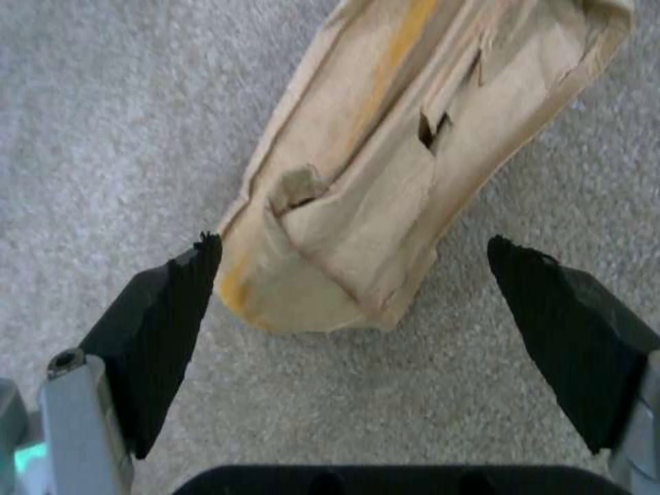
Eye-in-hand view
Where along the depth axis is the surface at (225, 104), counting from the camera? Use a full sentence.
The z-distance from the camera to the surface at (225, 104) is 17.9 centimetres.
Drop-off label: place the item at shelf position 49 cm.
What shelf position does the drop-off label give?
49 cm
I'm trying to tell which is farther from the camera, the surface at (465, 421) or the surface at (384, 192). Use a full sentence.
Comparing the surface at (465, 421) with the surface at (384, 192), the object at greater depth is the surface at (465, 421).
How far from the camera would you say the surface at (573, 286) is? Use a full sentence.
The distance between the camera and the surface at (573, 286) comes out to 8.9 centimetres.
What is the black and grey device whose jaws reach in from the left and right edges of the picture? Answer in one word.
Gripper
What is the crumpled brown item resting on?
It is resting on a speckled grey surface.
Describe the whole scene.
A crumpled, torn brown paper item with yellowish-orange marks lies on a speckled grey surface. The black jaws of a gripper come in from the left and right, with grey parts at the lower corners.
